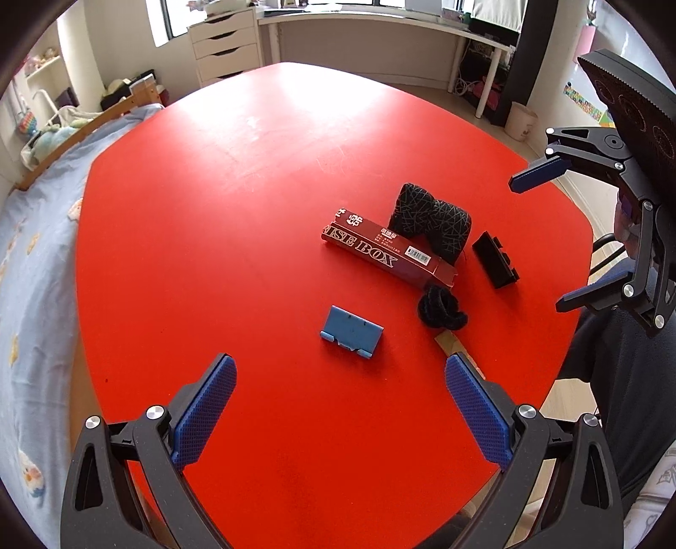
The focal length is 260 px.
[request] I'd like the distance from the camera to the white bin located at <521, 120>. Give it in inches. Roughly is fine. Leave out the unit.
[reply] 42
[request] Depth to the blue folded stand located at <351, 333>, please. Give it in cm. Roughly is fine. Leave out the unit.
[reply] 14
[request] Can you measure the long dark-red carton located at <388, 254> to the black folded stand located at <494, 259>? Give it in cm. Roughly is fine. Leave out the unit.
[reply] 8
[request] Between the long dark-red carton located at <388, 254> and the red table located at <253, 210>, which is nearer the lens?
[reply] long dark-red carton
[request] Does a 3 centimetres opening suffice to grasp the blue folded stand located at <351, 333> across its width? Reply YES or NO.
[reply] YES.
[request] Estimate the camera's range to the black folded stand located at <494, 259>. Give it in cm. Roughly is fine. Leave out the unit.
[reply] 17
